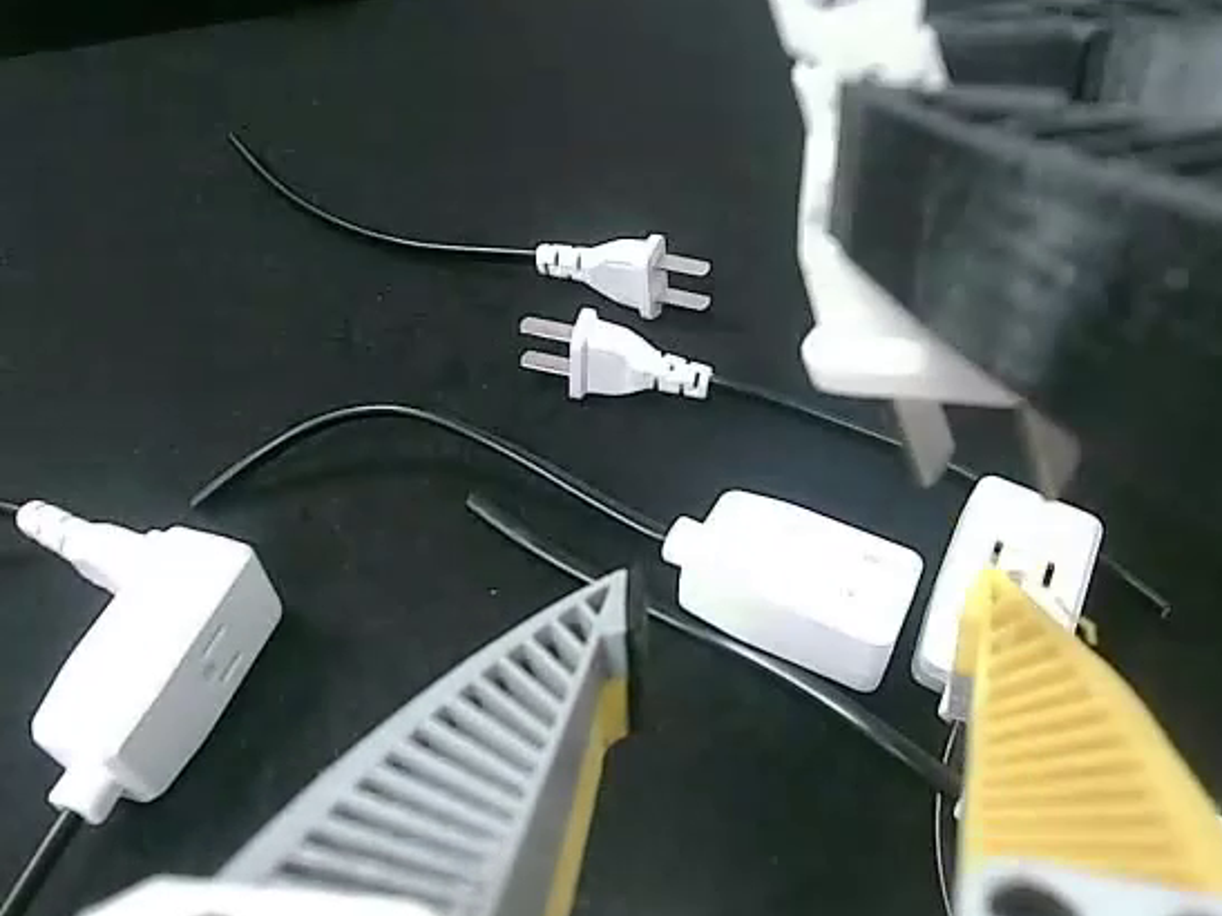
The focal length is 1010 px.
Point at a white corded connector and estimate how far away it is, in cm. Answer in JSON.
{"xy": [137, 700], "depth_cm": 19.7}
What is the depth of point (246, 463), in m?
0.27
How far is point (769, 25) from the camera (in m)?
0.42
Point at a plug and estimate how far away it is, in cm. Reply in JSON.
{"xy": [628, 269], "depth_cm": 29.8}
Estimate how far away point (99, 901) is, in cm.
19.8
